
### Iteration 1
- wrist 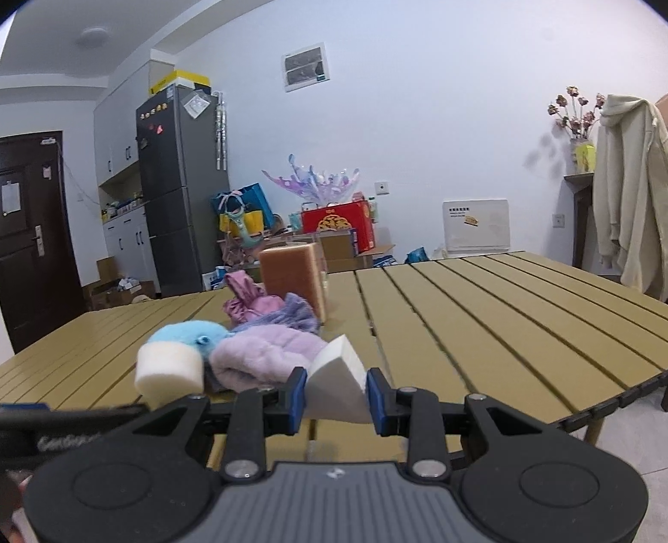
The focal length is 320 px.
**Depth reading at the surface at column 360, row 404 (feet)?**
~0.4 feet.

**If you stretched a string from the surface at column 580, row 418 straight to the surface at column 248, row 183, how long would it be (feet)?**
~8.3 feet.


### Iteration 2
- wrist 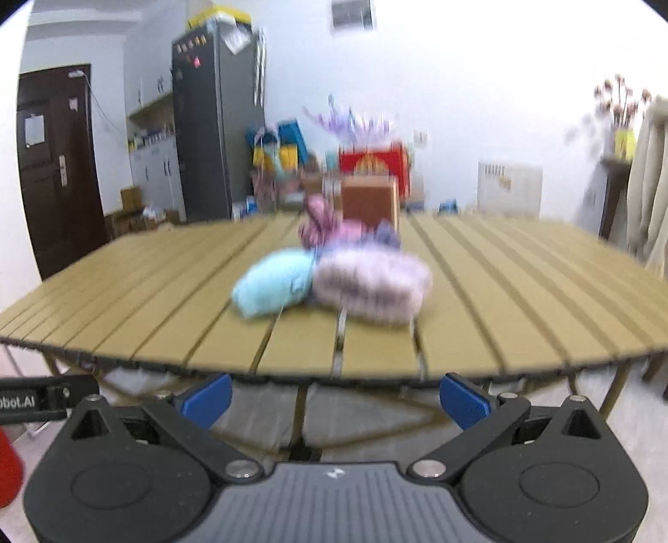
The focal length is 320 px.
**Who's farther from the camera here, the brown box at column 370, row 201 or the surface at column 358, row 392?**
The brown box at column 370, row 201.

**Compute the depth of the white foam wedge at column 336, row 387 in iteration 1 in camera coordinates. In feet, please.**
~0.4 feet.

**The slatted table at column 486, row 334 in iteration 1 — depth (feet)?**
~1.0 feet.

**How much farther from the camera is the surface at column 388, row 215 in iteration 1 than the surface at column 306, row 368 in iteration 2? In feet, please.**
6.2 feet.

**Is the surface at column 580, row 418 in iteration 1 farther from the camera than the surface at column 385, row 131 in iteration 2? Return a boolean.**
False

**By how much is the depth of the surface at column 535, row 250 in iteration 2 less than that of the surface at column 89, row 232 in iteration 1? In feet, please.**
7.0 feet.

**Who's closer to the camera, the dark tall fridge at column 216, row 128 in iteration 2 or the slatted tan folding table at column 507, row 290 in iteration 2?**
The slatted tan folding table.

